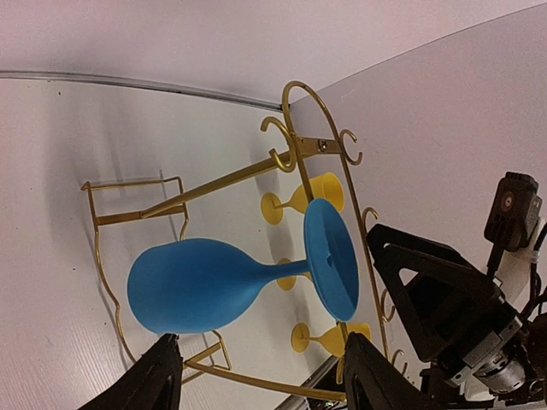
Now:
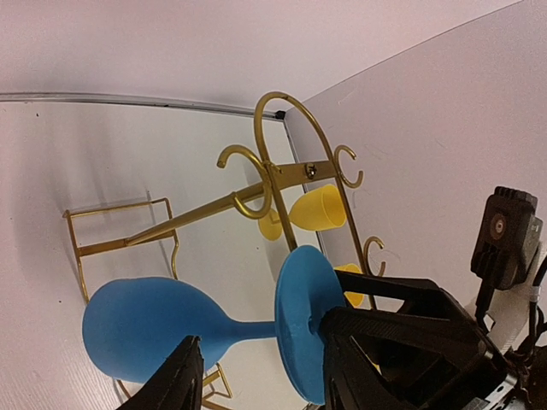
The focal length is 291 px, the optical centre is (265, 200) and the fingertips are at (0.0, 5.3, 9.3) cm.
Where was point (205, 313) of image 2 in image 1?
[238, 261]
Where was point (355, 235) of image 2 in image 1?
[355, 204]
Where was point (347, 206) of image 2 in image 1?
[349, 180]
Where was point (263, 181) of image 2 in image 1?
[290, 148]
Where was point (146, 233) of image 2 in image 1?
[160, 206]
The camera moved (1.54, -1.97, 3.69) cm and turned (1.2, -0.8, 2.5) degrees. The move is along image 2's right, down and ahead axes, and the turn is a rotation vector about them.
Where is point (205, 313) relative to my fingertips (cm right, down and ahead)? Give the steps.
In image 1: (238, 261)
Lens distortion: too large to triangulate
Depth by eye ~ 15.9 cm
Right of the camera ~ -3.5 cm
Down from the camera ~ 6.6 cm
From the fingertips = (right, down, depth) - fingertips = (-3.5, 6.6, 15.9) - (0.0, 5.3, 9.3) = (-3.5, 1.3, 6.6) cm
Would the fingertips close on that exact spot? no
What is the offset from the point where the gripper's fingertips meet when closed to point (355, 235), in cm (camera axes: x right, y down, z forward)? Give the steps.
In image 1: (355, 204)
Lens distortion: small
Corrected for the turn = (355, 204) rotated by (-1.2, 0.8, -2.5) degrees = (360, 206)
Parallax in y = 206 - 235 = -29 px
Pixels from centre = 206 - 200 = 6 px
Depth = (focal length * move down - pixels from centre * move ahead) / parallax = (291 * (-1.97) - 6 * 3.69) / (-29) = (-573.27 - 22.14) / (-29) = -595.41 / (-29) = 20.5 cm
Right of the camera ~ 6.5 cm
Down from the camera ~ 2.6 cm
From the fingertips = (right, down, depth) - fingertips = (6.5, 2.6, 20.5) - (0.0, 5.3, 9.3) = (6.5, -2.7, 11.2) cm
Would the fingertips close on that exact spot? no
